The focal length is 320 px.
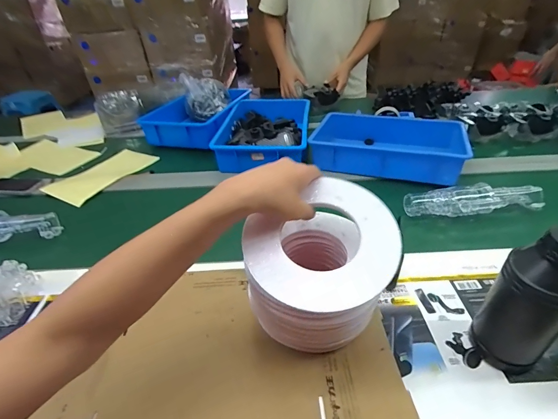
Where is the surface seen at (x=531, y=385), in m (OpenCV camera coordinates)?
(0.347, 0.243, 0.436)

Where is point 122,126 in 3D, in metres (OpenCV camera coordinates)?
(-0.587, -0.311, 1.192)

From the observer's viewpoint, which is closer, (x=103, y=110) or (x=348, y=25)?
(x=103, y=110)

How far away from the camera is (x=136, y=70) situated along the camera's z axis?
2.17 m

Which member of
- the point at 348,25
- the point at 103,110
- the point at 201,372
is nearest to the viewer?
the point at 201,372

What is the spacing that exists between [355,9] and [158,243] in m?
1.40

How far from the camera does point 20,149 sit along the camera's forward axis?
117.8 centimetres

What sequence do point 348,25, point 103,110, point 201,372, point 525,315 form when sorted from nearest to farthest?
point 525,315 → point 201,372 → point 103,110 → point 348,25

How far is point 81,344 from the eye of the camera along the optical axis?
12.56 inches

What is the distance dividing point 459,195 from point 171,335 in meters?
0.67

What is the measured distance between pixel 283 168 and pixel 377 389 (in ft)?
1.08

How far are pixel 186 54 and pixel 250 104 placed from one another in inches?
49.55

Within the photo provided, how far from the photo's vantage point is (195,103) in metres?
1.22

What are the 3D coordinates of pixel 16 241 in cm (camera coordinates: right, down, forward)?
(-60.4, 7.3, 73.0)

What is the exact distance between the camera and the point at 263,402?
435mm

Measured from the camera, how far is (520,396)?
16.82 inches

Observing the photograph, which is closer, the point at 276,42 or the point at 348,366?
the point at 348,366

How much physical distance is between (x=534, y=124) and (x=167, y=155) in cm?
119.5

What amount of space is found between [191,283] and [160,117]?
751 mm

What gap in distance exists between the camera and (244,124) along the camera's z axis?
3.642 feet

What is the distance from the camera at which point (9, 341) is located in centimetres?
29.0

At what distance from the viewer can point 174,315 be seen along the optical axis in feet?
1.80
